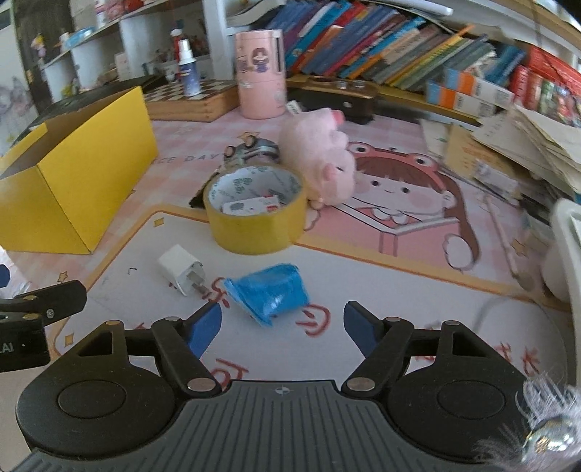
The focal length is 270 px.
If a lid made to fit the blue packet at 275,291 were put over the pink plush, would it be too small?
Answer:
yes
Were this image turned on its side clockwise, would the pink plush be shown above or below the white charger?
Answer:
below
With x set to the white charger's center column, would img[:, x:] contain the pink plush's center?
Answer:
yes
Should a claim that the white charger takes up more space than the pink plush be corrected?
Answer:
yes
Suppose a life-size photo of the white charger is scaled to the real-world size of the yellow tape roll. Does it get enlarged?
Answer:
yes
